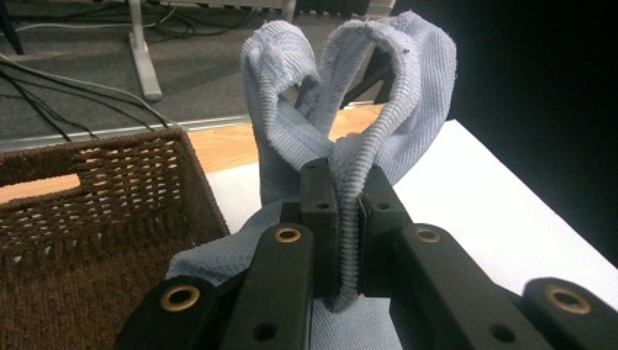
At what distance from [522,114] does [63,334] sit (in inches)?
39.88

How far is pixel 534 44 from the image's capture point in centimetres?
83.8

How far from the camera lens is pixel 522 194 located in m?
0.56

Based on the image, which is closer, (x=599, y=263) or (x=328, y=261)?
(x=328, y=261)

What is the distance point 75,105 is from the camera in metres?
1.24

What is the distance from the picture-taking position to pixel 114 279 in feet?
0.97

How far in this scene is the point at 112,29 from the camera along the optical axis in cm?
160.5

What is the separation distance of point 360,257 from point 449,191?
0.47 meters

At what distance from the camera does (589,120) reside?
0.68 metres

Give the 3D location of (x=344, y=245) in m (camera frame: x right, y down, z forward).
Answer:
(0.010, 0.020, 0.089)

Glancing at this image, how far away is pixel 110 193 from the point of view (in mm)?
292

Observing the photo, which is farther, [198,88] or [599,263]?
[198,88]

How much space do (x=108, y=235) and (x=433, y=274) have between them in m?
0.35

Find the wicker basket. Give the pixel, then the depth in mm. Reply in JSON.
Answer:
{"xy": [88, 212], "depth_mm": 296}

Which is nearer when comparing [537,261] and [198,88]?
[537,261]

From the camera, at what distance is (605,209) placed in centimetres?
62.9

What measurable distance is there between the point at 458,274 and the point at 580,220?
2.678 feet

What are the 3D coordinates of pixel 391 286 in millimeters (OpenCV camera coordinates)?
(21, 29, 82)
